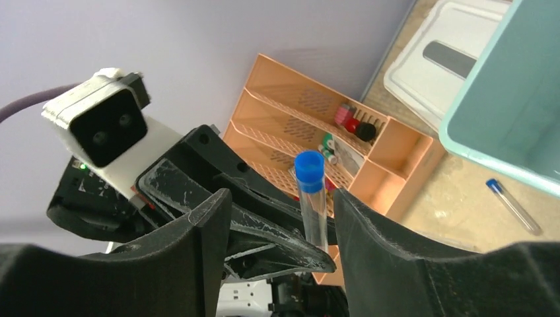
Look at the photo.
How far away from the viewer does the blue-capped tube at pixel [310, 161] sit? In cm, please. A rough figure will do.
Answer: about 12 cm
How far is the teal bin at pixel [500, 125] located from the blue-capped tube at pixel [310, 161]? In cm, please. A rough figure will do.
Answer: about 35 cm
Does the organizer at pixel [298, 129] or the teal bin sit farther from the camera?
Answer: the organizer
